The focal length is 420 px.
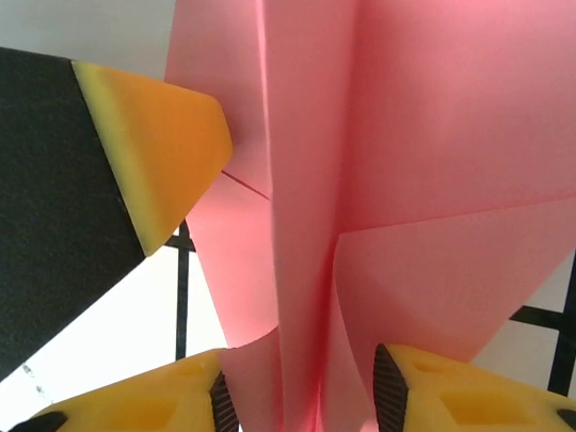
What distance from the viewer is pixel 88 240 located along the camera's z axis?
0.073 m

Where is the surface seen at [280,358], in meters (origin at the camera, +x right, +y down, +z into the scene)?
(-0.002, 0.032, 0.095)

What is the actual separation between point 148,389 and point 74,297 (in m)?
0.020

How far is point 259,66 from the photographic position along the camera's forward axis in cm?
10.3

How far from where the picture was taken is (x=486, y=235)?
89 mm

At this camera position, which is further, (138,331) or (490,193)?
(138,331)

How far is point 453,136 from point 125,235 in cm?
6.9

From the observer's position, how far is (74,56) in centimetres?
13.4

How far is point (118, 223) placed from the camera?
75 millimetres

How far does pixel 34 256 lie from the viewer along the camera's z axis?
0.069 metres

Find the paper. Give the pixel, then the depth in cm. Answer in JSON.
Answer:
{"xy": [437, 91], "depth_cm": 8.9}

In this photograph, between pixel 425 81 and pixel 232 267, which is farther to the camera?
pixel 232 267

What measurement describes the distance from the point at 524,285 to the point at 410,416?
0.141 feet

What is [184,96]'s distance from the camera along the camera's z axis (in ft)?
0.287

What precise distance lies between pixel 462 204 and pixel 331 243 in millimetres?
31

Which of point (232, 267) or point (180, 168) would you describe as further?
point (232, 267)

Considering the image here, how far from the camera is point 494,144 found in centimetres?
8.6

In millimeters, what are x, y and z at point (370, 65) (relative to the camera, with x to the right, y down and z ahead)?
(18, -33, 93)
